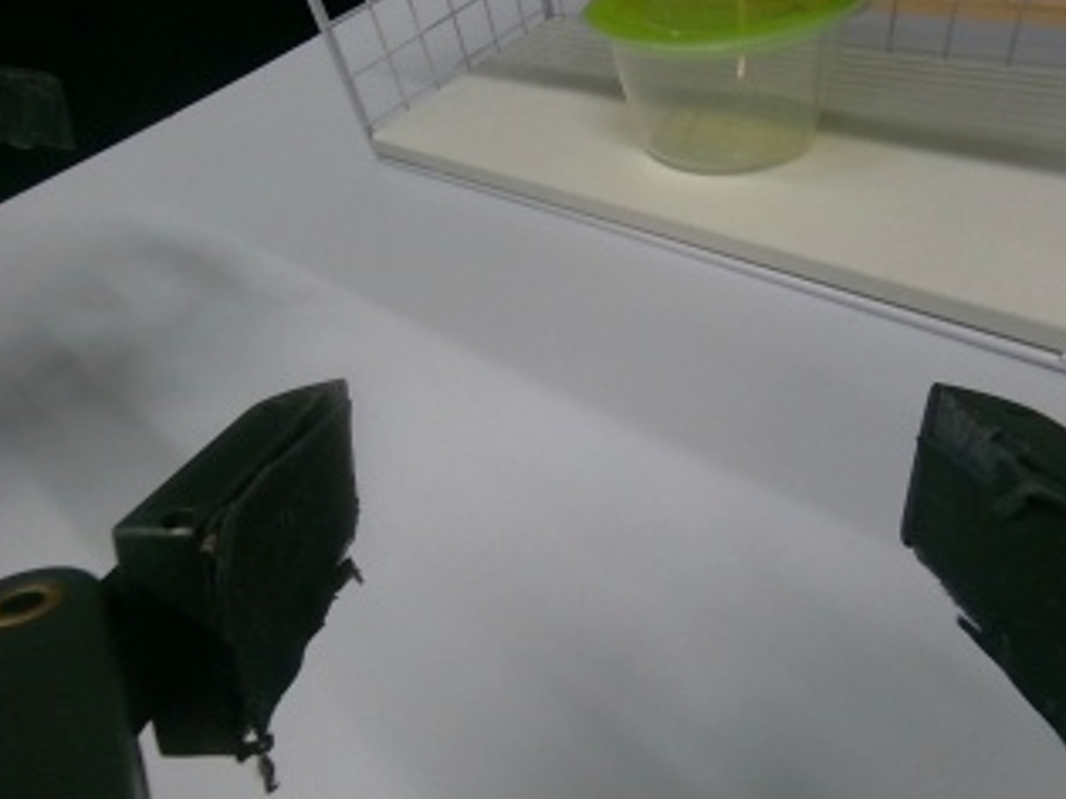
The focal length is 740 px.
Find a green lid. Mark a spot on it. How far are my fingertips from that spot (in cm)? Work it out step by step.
Where the fingertips would meet: at (615, 435), depth ≈ 11.2 cm
Green lid: at (681, 28), depth ≈ 25.8 cm
Ahead = object depth - fingertip depth = 25.8 - 11.2 = 14.6 cm
Right of the fingertips ≈ 3.5 cm
Down from the fingertips ≈ -13.4 cm
Straight-line distance = √(ahead² + right² + down²) = √(14.6² + 3.5² + (-13.4)²) = 20.1 cm
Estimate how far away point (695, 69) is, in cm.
26.6
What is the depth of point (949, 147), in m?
0.282
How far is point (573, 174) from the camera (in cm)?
32.4
